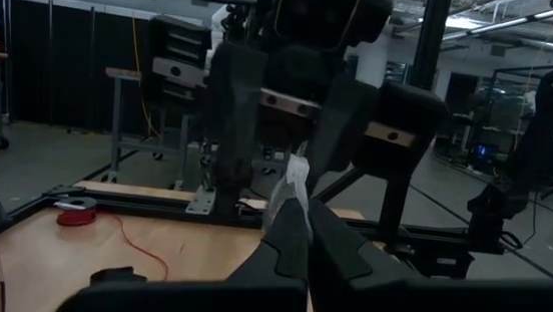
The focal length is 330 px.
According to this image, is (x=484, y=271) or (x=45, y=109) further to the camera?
(x=45, y=109)

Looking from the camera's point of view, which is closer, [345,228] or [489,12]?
[345,228]

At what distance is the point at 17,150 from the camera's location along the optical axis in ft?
10.682

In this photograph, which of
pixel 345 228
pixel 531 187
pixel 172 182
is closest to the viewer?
pixel 345 228

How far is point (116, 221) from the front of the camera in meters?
0.638

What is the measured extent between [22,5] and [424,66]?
482.2 cm

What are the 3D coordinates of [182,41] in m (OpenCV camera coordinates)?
(-0.056, -0.069, 0.196)

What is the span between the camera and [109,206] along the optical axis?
670mm

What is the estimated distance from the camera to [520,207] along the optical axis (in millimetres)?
692

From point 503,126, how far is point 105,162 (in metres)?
5.166

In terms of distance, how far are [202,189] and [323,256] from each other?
0.750m

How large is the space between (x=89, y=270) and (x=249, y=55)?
455mm

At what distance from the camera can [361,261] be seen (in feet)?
0.213

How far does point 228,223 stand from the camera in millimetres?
688

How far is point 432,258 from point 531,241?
9.089ft

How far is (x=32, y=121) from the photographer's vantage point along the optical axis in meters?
4.056

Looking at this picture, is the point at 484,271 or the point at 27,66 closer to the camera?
the point at 484,271

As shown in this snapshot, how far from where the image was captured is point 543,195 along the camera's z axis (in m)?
3.786

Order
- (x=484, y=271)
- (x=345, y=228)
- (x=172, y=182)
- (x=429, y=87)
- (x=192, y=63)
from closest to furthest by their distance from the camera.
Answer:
1. (x=345, y=228)
2. (x=192, y=63)
3. (x=429, y=87)
4. (x=484, y=271)
5. (x=172, y=182)

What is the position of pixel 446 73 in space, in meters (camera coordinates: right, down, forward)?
(2.469, -1.195, 4.676)

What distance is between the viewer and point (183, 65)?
0.196 metres

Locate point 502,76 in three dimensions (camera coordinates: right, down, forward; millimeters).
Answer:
(3220, -1129, 4562)

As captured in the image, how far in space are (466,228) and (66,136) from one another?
4.521 m
